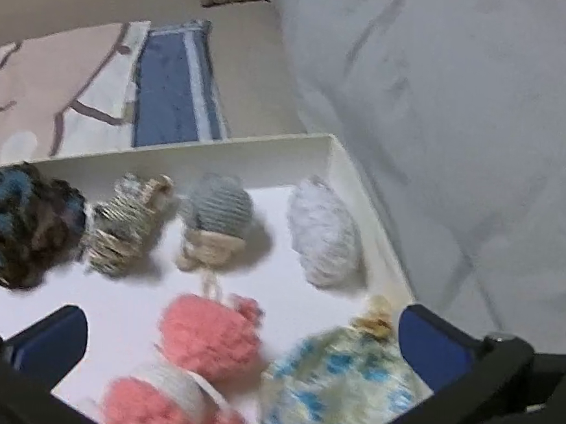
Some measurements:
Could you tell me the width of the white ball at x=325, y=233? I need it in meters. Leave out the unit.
0.047
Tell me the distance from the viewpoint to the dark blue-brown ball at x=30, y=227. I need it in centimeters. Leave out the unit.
32.1
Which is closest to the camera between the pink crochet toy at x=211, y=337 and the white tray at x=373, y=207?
pink crochet toy
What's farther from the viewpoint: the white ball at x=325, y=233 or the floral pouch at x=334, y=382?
white ball
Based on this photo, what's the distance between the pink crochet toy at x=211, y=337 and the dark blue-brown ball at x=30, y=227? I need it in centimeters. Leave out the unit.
16.1
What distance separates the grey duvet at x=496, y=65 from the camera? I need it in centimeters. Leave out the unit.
28.3
